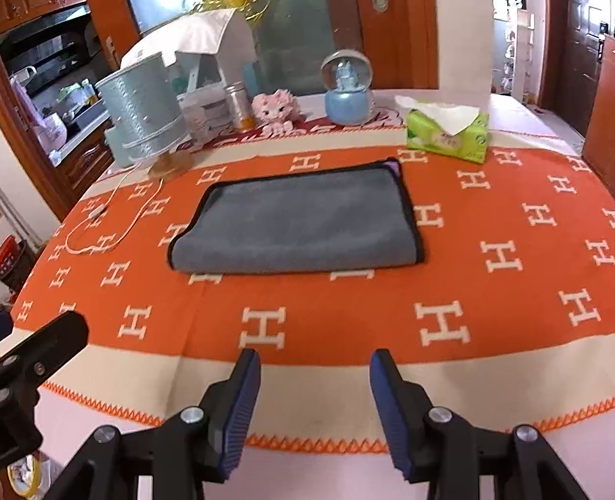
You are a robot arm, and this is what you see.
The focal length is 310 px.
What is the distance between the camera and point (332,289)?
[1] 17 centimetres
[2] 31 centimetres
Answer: 2
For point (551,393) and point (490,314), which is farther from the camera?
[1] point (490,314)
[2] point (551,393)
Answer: 1
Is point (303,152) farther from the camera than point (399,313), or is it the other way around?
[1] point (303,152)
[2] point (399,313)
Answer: 1
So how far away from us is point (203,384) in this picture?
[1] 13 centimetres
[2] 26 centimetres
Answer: 2
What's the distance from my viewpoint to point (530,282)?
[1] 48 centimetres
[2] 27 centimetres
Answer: 2
